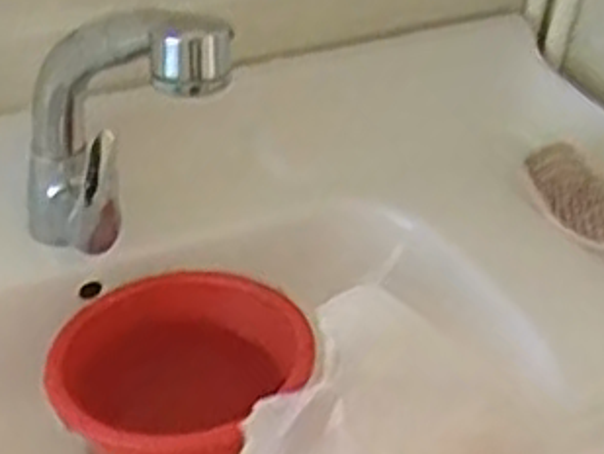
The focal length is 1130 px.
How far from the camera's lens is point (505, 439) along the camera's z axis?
475 mm

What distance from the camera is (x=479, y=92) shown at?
107.8cm

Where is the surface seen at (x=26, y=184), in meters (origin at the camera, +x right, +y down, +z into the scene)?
(-0.226, -0.035, 0.921)

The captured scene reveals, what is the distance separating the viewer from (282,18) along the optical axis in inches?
40.04

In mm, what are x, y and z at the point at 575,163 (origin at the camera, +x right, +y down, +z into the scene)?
(247, -57, 1043)

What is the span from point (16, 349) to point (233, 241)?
0.687ft

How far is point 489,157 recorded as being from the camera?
1.057 metres

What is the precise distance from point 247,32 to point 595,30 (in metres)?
0.338

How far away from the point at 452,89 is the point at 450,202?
107 millimetres

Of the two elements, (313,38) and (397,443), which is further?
(313,38)

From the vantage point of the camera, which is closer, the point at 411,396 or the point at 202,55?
the point at 411,396

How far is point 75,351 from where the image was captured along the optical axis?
0.864 m

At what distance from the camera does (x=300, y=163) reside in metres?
1.007

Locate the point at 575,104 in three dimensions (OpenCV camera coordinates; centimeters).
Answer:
(25.7, -11.5, 108.5)

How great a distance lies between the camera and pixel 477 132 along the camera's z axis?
1063mm

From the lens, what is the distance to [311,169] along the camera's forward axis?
39.75 inches

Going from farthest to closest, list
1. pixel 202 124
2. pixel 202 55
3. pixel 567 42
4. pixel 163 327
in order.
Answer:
pixel 567 42, pixel 202 124, pixel 163 327, pixel 202 55

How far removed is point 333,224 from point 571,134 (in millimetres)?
248

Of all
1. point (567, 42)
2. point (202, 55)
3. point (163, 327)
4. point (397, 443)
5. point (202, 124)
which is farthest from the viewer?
point (567, 42)

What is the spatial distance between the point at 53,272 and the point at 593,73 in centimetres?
56.7

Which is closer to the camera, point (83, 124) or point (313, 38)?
point (83, 124)

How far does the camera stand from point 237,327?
2.850 feet

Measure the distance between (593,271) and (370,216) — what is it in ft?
0.645
